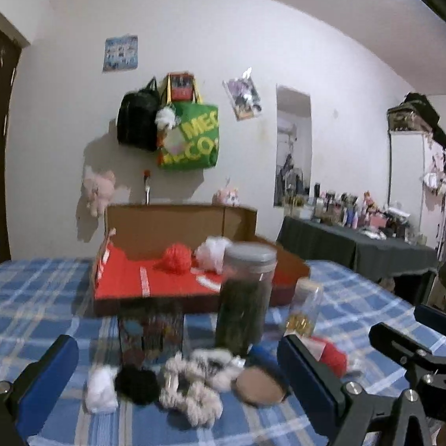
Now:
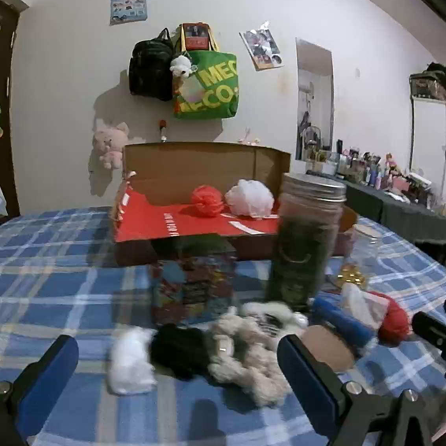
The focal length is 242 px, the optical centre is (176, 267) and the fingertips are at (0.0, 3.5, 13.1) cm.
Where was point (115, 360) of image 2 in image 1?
[90, 388]
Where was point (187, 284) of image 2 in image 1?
[145, 336]
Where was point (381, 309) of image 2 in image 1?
[317, 353]
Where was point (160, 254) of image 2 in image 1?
[125, 312]
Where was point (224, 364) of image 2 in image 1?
[169, 395]
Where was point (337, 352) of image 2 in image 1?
[268, 389]
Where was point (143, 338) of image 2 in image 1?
[111, 373]
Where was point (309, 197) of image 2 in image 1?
[245, 265]
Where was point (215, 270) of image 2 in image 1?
[166, 325]
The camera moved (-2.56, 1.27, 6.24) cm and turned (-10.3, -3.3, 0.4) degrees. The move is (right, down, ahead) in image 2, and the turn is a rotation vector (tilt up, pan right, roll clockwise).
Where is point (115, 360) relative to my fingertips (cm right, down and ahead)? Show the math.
In image 1: (90, 388)
Lens distortion: too large to triangulate
Depth by eye ≈ 14.8 cm
Right of the camera ≈ -4.0 cm
Down from the camera ≈ 6.1 cm
Offset = (right, down, depth) - fingertips = (-4.0, 6.1, 14.8) - (0.0, 3.5, 13.1) = (-4.0, 2.6, 1.7) cm
Between the fingers? no
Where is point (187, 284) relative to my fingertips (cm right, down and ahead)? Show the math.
In image 1: (145, 336)
Lens distortion: small
Corrected for the turn = (145, 336) rotated by (10.3, 3.3, -0.4) degrees = (160, 291)
Disparity in x = 160 - 187 = -27 px
Pixels from centre = 160 - 176 = -16 px
Depth = (focal length × move right - pixels from centre × move ahead) / disparity = (242 × (-2.56) - (-16) × 6.24) / (-27) = (-619.52 - (-99.84)) / (-27) = -519.68 / (-27) = 19.2 cm
Right of the camera = (x - centre x) × depth / focal length = (187 - 176) × 19.2 / 242 = 0.9 cm
Down from the camera = (y - centre y) × depth / focal length = (284 - 267) × 19.2 / 242 = 1.3 cm
Offset = (right, down, depth) - fingertips = (0.9, 1.3, 19.2) - (0.0, 3.5, 13.1) = (0.9, -2.2, 6.1) cm
Between the fingers? no
